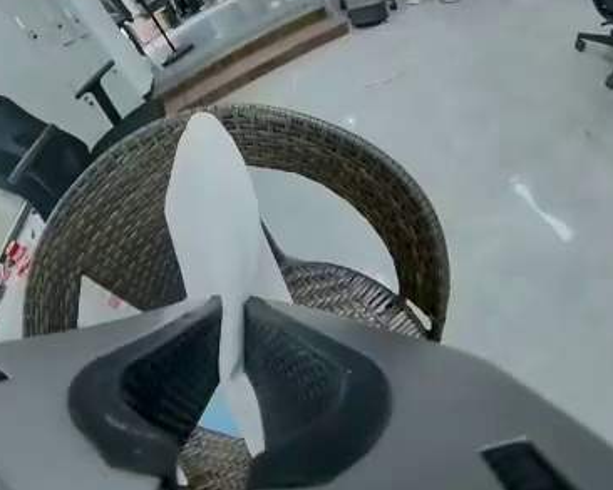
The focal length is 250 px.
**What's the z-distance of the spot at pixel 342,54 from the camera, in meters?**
1.448

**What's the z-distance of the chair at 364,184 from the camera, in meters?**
0.295

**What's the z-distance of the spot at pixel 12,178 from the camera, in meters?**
0.371

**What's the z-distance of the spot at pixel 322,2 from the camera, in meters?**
1.640

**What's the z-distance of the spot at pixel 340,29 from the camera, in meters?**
1.557

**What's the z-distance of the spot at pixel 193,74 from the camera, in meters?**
1.653

